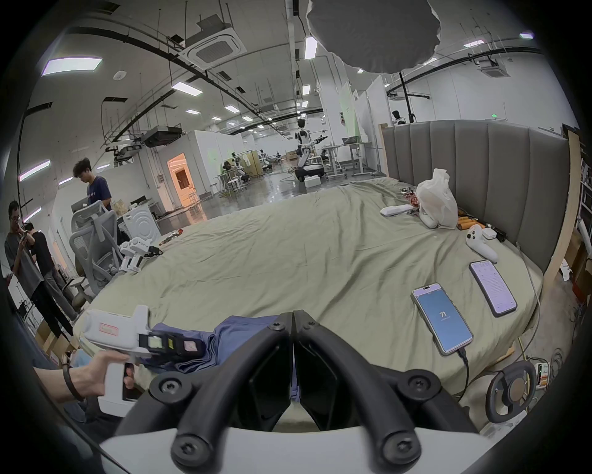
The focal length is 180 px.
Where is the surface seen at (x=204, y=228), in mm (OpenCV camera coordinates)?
(-603, -60, 1053)

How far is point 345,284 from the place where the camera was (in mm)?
374

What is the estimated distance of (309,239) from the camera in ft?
1.952

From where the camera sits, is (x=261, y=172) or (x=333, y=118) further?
(x=261, y=172)

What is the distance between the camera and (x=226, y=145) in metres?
6.443

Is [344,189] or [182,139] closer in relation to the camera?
[344,189]

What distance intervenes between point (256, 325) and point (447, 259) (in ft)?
1.561

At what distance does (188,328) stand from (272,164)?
23.749ft

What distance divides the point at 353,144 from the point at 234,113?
5.732 metres

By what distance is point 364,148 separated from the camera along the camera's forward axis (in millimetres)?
3656

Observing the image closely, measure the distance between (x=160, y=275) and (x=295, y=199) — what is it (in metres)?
0.864

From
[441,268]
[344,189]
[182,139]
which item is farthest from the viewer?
[182,139]

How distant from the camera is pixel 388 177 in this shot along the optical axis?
1047mm

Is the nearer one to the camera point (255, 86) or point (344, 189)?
point (344, 189)

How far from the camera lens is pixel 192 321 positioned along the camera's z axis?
360 millimetres

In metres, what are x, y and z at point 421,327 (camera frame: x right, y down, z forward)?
(0.217, 0.156, 0.227)

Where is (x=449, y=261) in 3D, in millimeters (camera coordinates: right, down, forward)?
(382, 60, 325)

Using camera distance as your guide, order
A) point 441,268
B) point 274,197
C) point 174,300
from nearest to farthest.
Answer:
point 441,268
point 174,300
point 274,197

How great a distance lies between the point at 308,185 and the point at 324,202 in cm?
277.1

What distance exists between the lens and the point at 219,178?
252.51 inches

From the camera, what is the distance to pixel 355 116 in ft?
9.967

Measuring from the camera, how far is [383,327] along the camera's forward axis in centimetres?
25.7

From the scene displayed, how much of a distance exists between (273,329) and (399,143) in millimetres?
1107
